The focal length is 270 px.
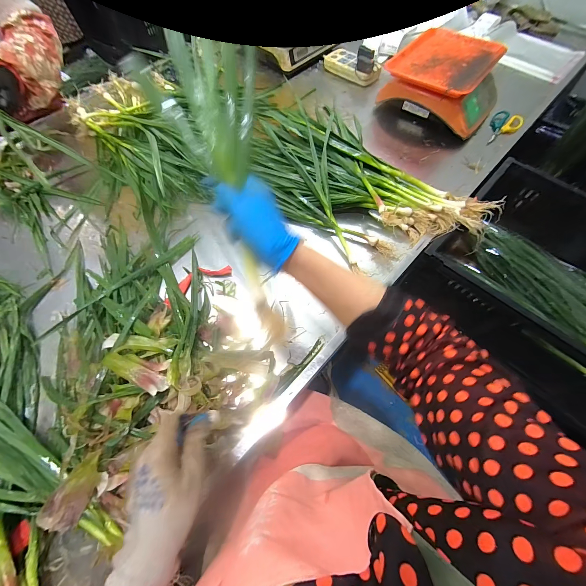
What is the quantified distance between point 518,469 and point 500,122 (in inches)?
37.95

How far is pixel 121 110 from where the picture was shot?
0.775m

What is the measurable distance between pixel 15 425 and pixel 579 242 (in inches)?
47.77

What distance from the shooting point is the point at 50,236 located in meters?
0.630

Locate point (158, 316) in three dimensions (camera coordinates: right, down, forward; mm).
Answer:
(-244, 42, 490)

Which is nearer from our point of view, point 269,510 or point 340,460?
point 269,510

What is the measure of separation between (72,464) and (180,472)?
0.802 feet

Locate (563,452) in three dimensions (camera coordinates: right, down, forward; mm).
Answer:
(182, 107, 182)

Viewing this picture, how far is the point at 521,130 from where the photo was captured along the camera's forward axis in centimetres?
74.5

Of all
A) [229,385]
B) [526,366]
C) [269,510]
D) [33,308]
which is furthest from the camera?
[526,366]

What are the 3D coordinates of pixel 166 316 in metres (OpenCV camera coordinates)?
(-0.230, 0.042, 0.491)

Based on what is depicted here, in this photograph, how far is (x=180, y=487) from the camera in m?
0.271

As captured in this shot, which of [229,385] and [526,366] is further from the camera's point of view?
[526,366]

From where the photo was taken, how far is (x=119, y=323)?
0.483 meters

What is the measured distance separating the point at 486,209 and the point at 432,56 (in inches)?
20.80

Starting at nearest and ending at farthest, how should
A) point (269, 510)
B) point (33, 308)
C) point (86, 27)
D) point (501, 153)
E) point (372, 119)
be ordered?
point (269, 510), point (33, 308), point (501, 153), point (372, 119), point (86, 27)

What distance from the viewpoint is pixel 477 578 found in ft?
0.468

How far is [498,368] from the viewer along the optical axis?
66.9 cm

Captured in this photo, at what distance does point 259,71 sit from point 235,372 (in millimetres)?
988

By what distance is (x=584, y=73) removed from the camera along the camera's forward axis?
1057 mm

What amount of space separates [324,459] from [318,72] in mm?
1153

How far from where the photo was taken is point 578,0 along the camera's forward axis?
1.046m

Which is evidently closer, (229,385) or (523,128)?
(229,385)
